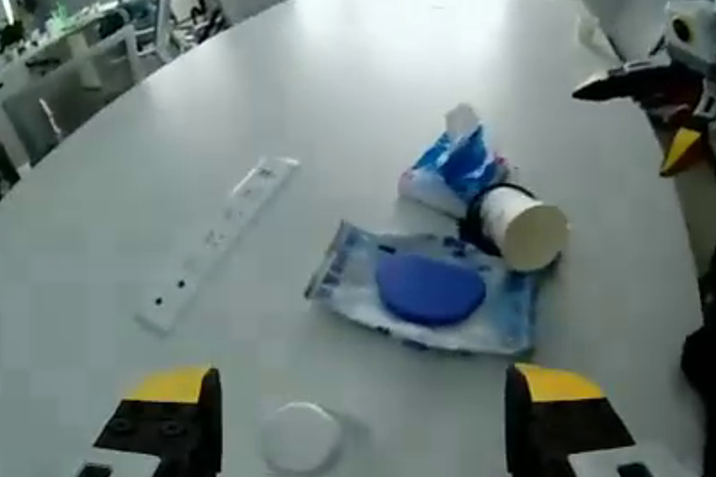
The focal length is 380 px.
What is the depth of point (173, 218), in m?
0.488
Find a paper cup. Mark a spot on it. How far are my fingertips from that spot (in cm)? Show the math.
Where the fingertips would meet: pixel (375, 339), depth: about 12.4 cm
Paper cup: pixel (522, 226), depth: about 34.5 cm
Ahead = object depth - fingertip depth = 34.5 - 12.4 = 22.1 cm
Right of the fingertips: about 13.6 cm
Down from the fingertips: about -1.9 cm
Total distance = sqrt(ahead^2 + right^2 + down^2) = sqrt(22.1^2 + 13.6^2 + (-1.9)^2) = 26.0 cm
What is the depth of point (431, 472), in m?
0.253
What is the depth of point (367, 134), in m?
0.593
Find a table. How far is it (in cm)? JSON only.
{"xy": [63, 276], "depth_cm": 41.3}
